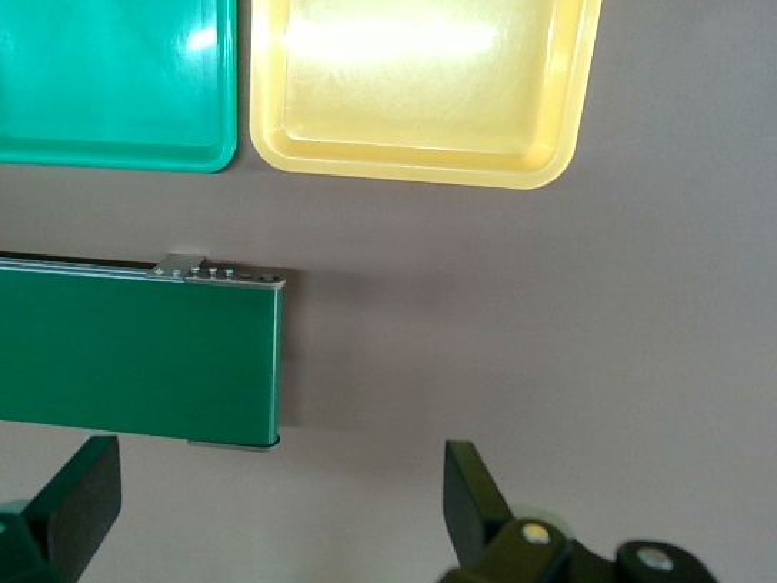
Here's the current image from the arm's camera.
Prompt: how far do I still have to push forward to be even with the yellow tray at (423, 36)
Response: The yellow tray: 312 mm.

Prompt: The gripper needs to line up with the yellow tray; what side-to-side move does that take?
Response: About 96 mm right, I think.

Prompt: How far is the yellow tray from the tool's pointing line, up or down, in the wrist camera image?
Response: You need 202 mm up.

